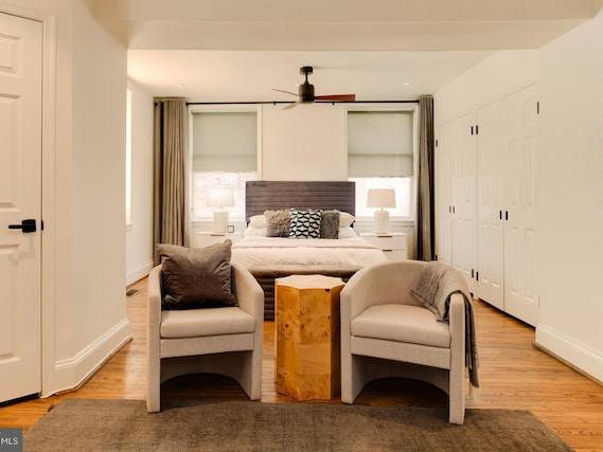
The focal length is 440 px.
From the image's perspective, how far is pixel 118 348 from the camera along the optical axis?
325 centimetres

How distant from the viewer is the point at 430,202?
261 inches

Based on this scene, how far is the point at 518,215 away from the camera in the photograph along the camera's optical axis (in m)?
4.20

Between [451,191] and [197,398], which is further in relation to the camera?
[451,191]

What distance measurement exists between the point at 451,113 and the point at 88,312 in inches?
195

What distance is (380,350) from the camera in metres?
2.39

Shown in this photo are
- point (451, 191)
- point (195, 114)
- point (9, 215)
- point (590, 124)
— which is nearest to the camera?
point (9, 215)

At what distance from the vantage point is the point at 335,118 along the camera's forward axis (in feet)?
22.2

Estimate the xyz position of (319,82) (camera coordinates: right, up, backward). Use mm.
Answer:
(236, 1907, -5830)

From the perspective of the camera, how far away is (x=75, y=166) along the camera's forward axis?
8.47ft

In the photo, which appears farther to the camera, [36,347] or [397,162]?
[397,162]

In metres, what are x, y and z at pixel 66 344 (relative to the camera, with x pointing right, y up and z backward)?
(-1.39, -0.70, -2.55)

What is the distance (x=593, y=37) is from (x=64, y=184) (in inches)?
135

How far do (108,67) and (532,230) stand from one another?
12.3ft

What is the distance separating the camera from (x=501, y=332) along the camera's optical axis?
3.87 m

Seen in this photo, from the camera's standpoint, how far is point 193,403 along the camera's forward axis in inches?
94.8

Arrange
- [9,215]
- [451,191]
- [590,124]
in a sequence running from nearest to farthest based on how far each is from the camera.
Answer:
1. [9,215]
2. [590,124]
3. [451,191]

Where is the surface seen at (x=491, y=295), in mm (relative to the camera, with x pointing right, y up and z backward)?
(2005, -740, -4719)

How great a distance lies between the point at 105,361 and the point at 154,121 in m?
4.56

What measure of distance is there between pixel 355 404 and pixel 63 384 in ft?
5.56

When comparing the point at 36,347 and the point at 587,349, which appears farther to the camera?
the point at 587,349

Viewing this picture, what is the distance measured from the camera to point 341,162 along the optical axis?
22.2ft

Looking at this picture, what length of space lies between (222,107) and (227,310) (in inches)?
193
